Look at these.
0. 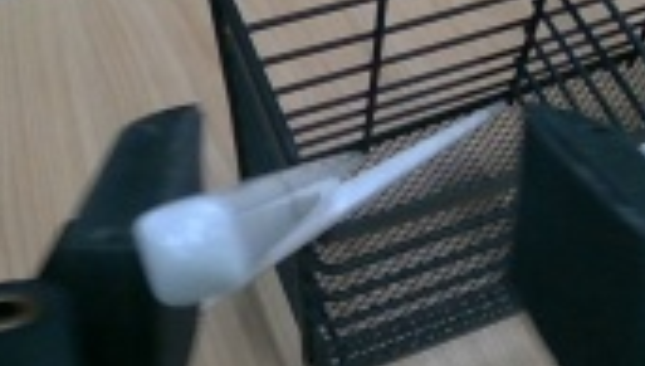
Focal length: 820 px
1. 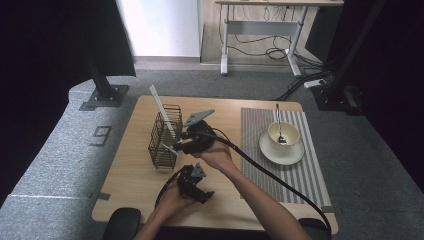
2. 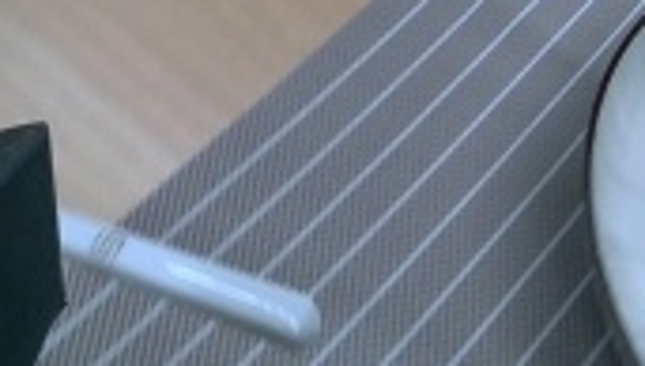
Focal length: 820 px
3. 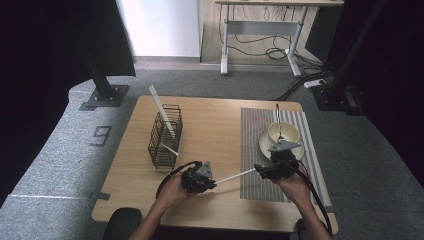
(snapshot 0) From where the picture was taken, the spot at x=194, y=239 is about 7.1 centimetres away.
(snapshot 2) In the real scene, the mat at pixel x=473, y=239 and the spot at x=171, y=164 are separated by 8.6 centimetres, point to point.
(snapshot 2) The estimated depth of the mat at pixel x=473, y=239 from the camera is 22.8 centimetres.
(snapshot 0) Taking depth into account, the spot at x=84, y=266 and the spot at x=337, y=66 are 30.1 centimetres apart.
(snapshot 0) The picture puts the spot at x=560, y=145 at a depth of 9.1 centimetres.
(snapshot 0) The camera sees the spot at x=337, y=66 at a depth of 36.5 centimetres.
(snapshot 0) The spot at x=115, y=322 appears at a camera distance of 7.3 centimetres.
